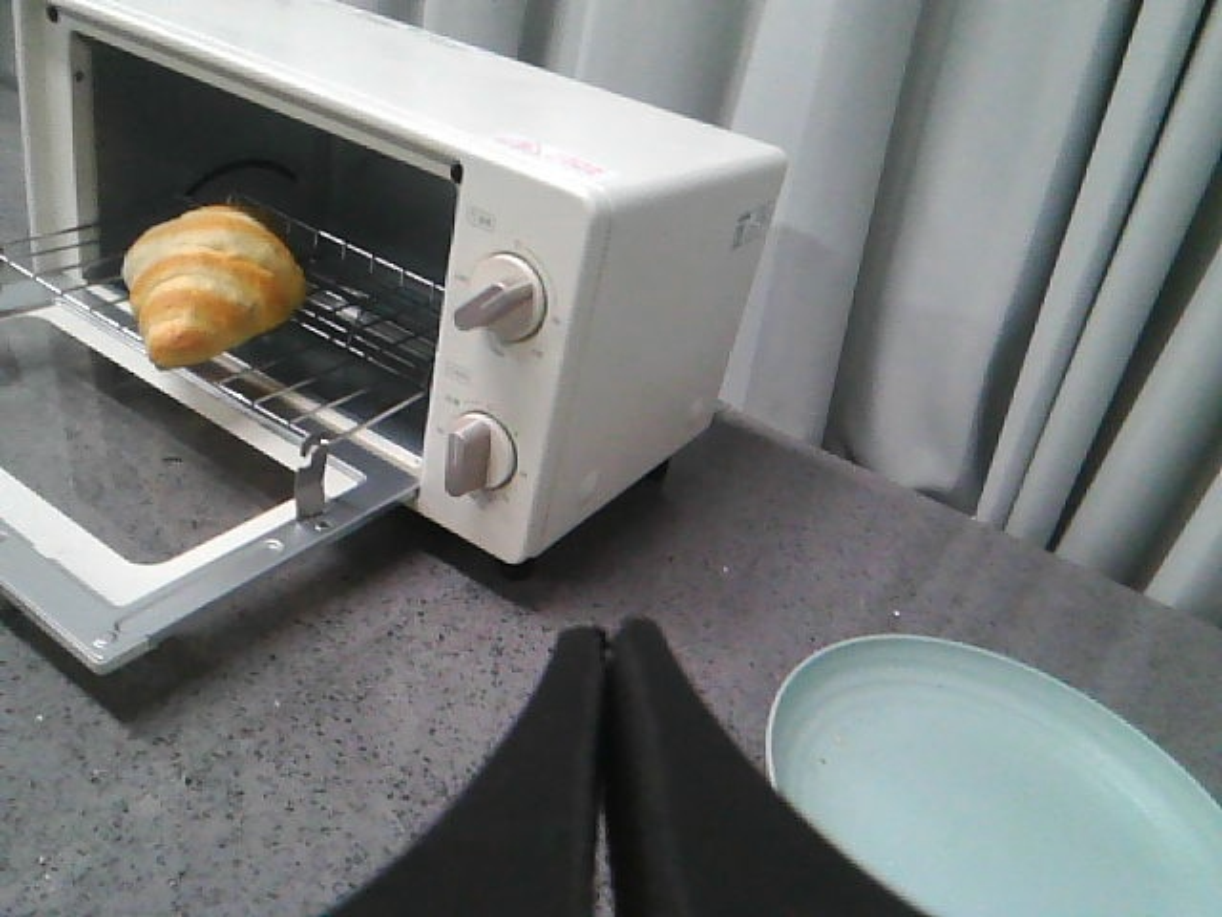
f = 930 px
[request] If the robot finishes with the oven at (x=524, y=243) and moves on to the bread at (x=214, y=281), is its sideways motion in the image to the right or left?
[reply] left
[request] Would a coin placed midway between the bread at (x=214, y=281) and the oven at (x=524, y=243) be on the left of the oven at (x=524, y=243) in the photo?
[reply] yes
